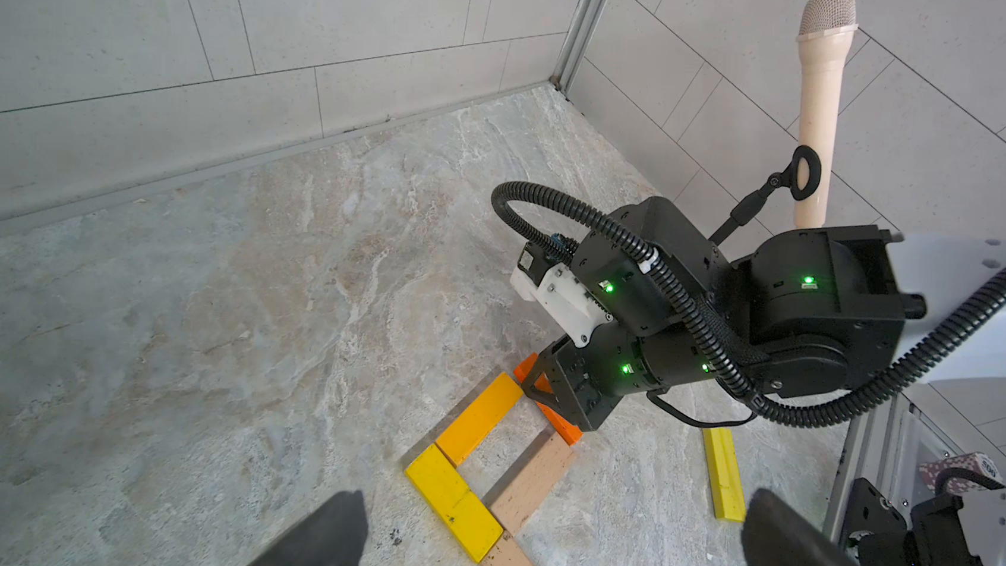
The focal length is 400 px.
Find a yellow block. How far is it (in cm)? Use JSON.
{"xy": [434, 475], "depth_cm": 32.8}
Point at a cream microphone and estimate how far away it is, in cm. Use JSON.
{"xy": [826, 34], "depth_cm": 37.0}
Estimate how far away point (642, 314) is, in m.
0.252
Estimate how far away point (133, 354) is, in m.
0.306
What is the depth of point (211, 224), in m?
0.379
